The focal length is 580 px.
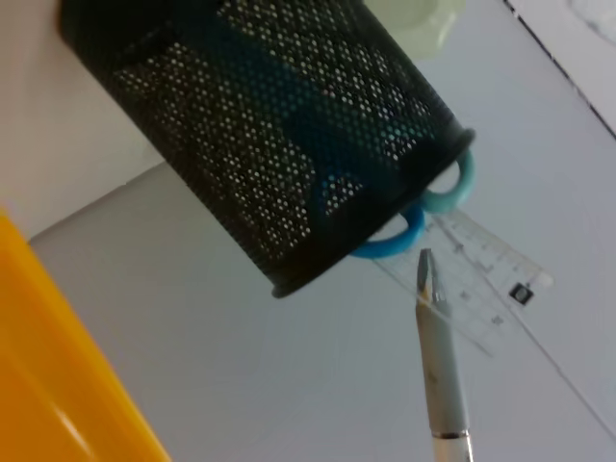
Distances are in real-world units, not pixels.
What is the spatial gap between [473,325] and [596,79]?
1.480 feet

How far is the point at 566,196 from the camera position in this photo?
656 mm

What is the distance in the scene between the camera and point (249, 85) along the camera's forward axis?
15.7cm

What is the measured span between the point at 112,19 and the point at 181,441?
0.867ft

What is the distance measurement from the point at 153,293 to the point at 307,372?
116mm

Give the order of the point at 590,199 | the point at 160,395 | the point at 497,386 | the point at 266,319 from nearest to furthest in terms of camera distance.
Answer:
the point at 160,395, the point at 266,319, the point at 497,386, the point at 590,199

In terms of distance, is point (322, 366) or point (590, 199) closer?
point (322, 366)

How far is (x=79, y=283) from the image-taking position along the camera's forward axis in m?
0.357

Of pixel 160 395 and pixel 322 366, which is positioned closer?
pixel 160 395

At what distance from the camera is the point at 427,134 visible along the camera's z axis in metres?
0.159

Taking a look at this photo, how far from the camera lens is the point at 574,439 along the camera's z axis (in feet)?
1.655

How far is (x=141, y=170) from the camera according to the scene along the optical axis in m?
0.384

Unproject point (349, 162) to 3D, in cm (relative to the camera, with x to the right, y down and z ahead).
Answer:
(1.0, -1.9, 15.7)

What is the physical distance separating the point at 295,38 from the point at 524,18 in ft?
2.366

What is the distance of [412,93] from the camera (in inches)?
6.38

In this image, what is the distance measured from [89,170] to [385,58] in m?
0.204

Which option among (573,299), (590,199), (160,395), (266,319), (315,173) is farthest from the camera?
(590,199)

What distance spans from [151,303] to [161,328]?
0.017 meters

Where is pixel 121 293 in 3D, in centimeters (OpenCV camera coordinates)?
(-12.0, 3.8, 36.5)

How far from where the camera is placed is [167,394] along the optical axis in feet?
1.166

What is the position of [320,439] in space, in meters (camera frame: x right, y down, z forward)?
(0.004, 0.136, 0.386)

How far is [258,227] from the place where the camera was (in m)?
0.169

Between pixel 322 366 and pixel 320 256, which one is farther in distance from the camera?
pixel 322 366
